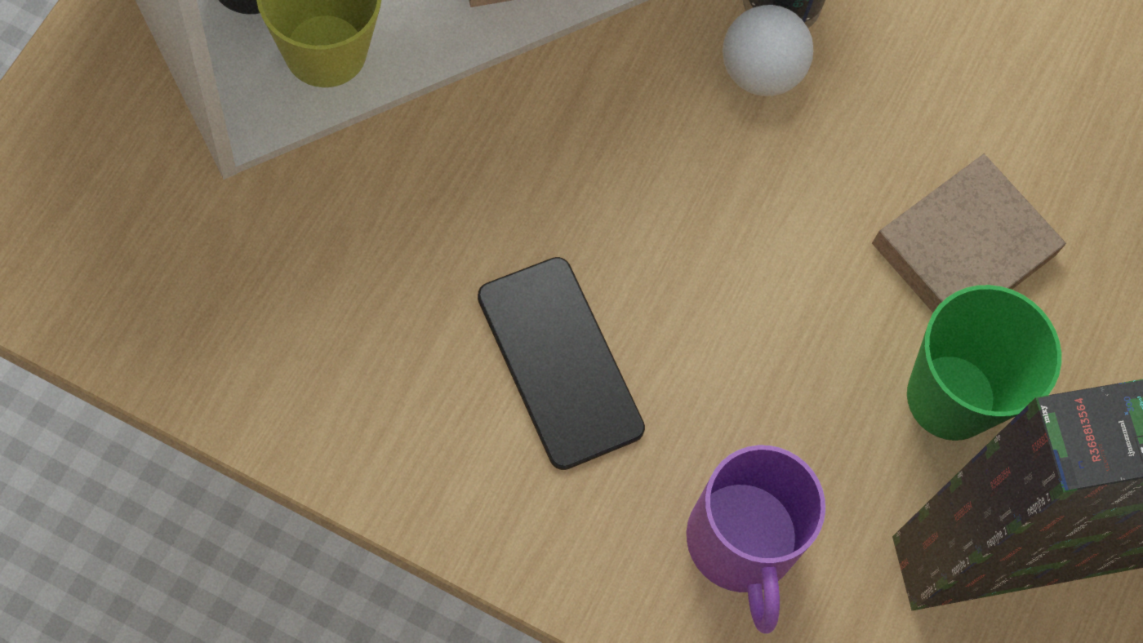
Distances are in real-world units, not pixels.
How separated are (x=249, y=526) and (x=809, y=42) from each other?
42.62 inches

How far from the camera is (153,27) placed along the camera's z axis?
4.272ft

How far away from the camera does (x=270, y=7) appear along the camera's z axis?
1.28 metres

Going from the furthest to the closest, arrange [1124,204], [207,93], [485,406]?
[1124,204] → [485,406] → [207,93]

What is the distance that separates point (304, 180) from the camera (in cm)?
130.4

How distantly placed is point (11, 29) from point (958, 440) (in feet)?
5.02

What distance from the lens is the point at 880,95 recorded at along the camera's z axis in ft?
4.47

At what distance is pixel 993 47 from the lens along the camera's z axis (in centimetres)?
138.6

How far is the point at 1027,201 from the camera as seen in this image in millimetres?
1314

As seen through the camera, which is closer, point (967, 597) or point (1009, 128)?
point (967, 597)

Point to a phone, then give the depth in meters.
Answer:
[561,363], 1.261 meters

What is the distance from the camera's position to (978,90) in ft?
4.50

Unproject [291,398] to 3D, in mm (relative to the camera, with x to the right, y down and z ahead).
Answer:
(-193, 53, 1246)

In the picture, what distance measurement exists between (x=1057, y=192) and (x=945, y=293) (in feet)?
0.45

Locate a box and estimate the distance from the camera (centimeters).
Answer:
(968,236), 130.1 centimeters

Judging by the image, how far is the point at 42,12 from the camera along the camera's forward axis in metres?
2.34

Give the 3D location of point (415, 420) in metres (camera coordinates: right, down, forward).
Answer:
(-0.108, 0.069, 1.247)

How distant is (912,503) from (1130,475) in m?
0.32

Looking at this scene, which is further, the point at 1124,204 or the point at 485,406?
the point at 1124,204
